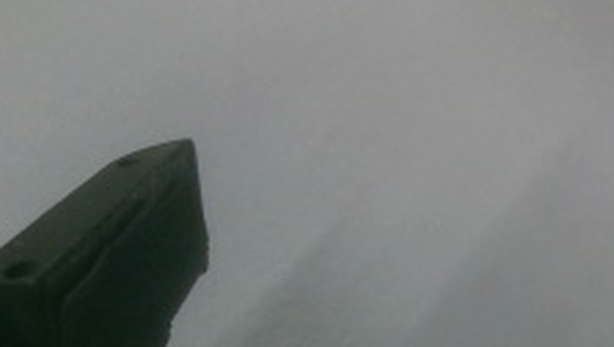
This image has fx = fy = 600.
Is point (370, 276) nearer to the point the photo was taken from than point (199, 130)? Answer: Yes.
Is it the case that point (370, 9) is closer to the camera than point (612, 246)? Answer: No.
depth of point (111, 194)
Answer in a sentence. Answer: It's about 0.081 m away.
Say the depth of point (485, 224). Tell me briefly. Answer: 0.135 m or so.
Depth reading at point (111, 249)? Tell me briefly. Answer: 0.075 m, roughly.
